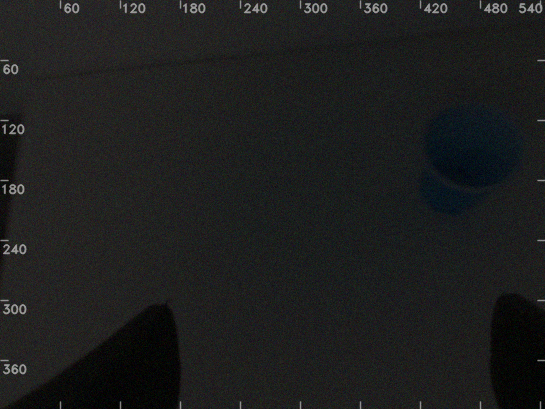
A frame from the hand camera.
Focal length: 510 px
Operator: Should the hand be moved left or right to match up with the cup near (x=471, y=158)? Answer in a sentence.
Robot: With respect to the fingers, the cup near (x=471, y=158) is located on the right.
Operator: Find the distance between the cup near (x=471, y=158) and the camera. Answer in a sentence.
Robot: As far as I can tell, the cup near (x=471, y=158) is 41.8 centimeters from the camera.
